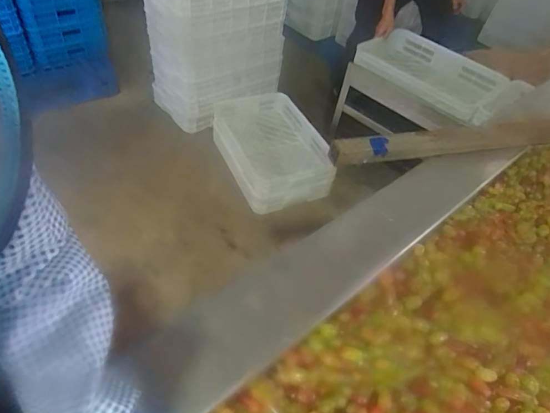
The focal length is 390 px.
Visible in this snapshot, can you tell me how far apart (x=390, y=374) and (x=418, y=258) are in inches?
8.48

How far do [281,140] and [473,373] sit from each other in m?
1.558

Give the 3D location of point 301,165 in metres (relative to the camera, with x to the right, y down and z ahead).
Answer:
(0.129, -0.204, 1.910)

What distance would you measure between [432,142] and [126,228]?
1.337 m

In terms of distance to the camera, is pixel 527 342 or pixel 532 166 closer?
pixel 527 342

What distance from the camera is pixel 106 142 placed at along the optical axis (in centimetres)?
199.1

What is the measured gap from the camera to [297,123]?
202.5 centimetres

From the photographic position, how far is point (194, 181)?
5.995 ft

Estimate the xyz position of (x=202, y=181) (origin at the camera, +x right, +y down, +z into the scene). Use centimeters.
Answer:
(-34.3, -11.7, 182.7)

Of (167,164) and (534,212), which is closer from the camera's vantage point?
(534,212)

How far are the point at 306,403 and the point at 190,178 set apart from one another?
145.3cm

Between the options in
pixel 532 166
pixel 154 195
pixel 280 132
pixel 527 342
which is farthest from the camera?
pixel 280 132

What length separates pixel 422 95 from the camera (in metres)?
1.653

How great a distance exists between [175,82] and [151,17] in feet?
1.054

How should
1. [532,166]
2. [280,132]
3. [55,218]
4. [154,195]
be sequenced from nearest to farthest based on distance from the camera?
1. [55,218]
2. [532,166]
3. [154,195]
4. [280,132]

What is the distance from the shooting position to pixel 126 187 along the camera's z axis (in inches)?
72.41

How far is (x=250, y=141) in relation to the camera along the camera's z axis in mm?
1892

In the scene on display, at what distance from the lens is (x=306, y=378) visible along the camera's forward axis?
53.6cm

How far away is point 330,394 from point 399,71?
155.0 cm

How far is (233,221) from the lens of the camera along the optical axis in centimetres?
167.5

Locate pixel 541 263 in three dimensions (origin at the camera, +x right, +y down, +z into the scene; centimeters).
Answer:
(47.7, 10.2, 71.9)

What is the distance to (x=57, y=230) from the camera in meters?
0.366

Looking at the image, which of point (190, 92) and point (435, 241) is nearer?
point (435, 241)
